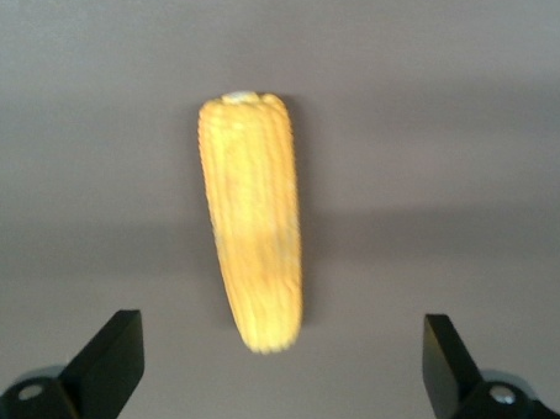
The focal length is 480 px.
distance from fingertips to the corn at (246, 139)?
Around 11.2 centimeters.
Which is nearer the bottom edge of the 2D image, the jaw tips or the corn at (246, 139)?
The jaw tips.
